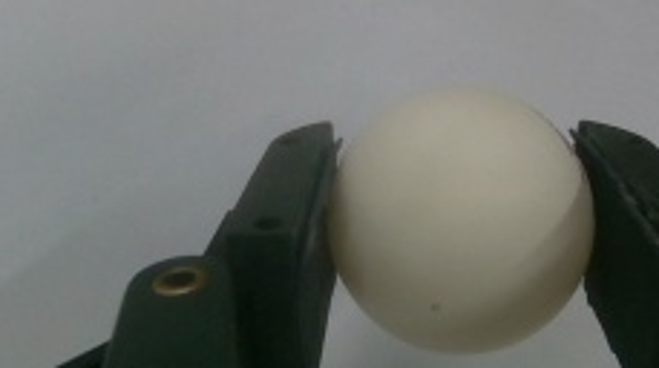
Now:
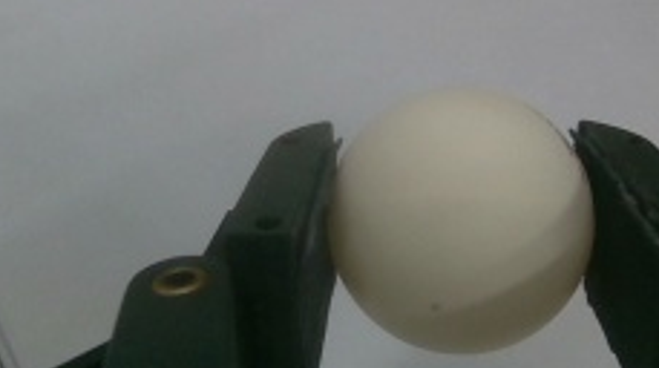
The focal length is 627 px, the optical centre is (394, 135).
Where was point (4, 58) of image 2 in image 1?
out of view
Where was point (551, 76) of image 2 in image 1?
[342, 69]
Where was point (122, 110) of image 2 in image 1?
out of view
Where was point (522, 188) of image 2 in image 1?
moved
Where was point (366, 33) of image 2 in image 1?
[65, 48]
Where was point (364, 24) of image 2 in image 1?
[62, 36]
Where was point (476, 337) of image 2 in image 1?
on the gripper
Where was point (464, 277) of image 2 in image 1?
moved
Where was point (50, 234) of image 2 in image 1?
out of view
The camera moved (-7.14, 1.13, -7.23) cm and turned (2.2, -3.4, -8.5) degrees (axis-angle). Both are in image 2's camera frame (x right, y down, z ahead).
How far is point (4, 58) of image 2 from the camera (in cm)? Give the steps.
In image 1: out of view, so can't triangulate
Depth by eye: about 21.4 cm
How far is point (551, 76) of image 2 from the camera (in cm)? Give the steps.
In image 1: (342, 69)
Lens distortion: small
With the camera's turn undone = (342, 69) rotated by (-2.2, 3.4, 8.5) degrees = (388, 89)
Disparity in x = 388 - 551 = -163 px
Pixels from centre = 388 - 394 = -6 px
Depth = (focal length * move right - pixels from centre * move ahead) / disparity = (627 * (-7.14) - (-6) * (-7.23)) / (-163) = (-4476.78 - 43.38) / (-163) = -4520.16 / (-163) = 27.7 cm
